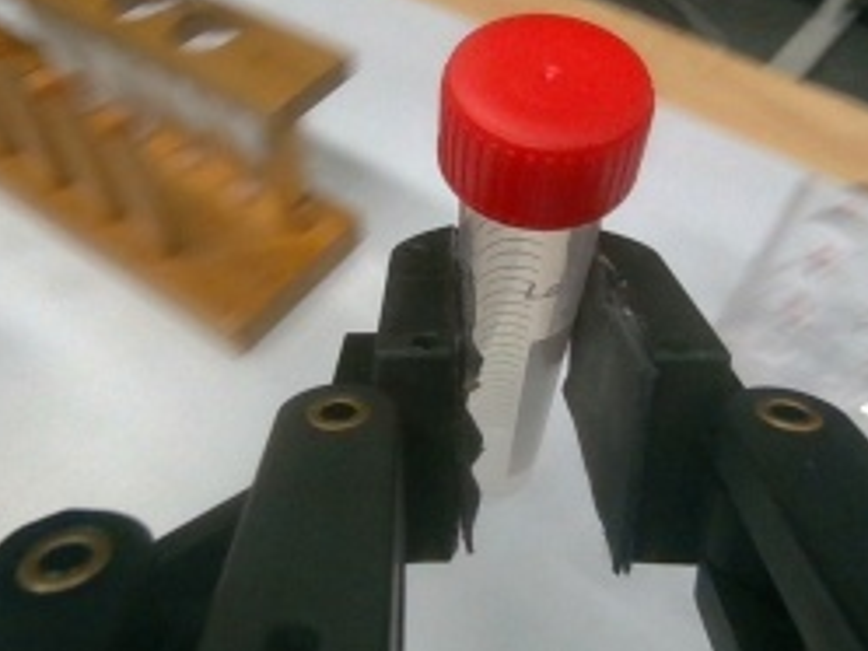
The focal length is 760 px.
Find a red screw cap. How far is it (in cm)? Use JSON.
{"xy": [544, 96], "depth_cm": 6.5}
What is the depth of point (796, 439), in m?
0.065
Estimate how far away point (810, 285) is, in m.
0.203
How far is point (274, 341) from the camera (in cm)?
26.7
